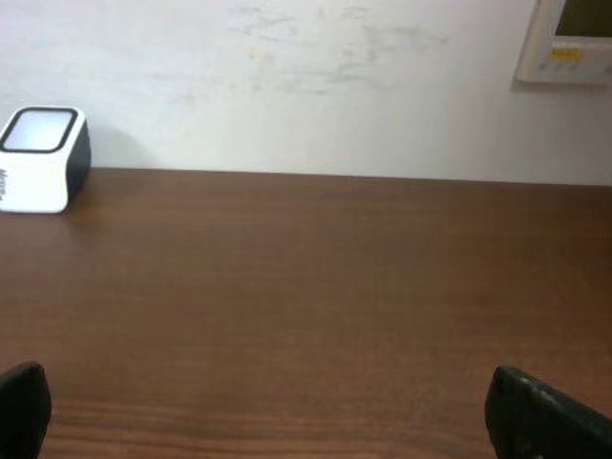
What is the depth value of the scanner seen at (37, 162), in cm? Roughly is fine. around 46 cm
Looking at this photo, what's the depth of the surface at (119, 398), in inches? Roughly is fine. around 11 in
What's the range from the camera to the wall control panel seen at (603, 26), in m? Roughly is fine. around 0.58 m
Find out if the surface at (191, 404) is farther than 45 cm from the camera nope
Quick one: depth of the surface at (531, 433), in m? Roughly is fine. around 0.08 m
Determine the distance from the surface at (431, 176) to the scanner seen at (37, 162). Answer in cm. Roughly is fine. around 51 cm
